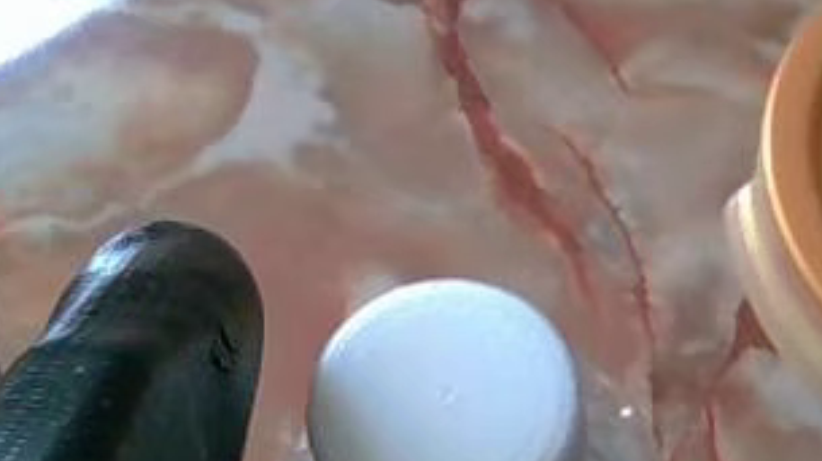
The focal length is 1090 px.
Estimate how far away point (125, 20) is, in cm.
31.8
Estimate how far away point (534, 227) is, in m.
0.275
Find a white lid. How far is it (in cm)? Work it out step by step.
Location: (448, 408)
Endpoints: (308, 427), (580, 427)
Apparent size = 580 − 308 = 272 px
True size ≈ 2.7 cm
Depth = focal length × true size ÷ apparent size = 1090 × 2.7 ÷ 272 = 10.8 cm
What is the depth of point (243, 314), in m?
0.100
